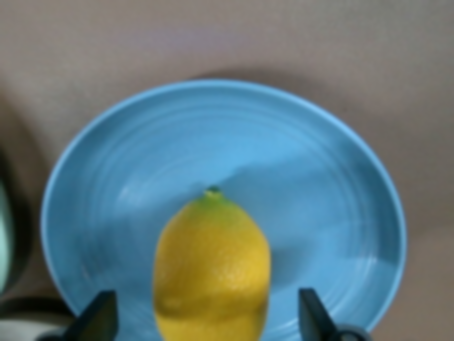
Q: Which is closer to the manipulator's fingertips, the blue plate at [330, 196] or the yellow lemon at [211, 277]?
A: The yellow lemon
